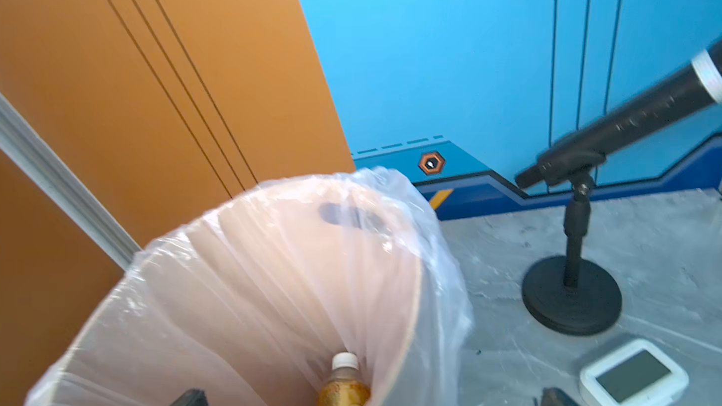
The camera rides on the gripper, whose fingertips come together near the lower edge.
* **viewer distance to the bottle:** 31.5 centimeters
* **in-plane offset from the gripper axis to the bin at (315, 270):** Left 5.1 centimeters; down 10.1 centimeters
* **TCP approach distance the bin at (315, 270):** 20.3 centimeters
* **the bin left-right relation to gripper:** Left
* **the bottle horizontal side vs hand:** Left
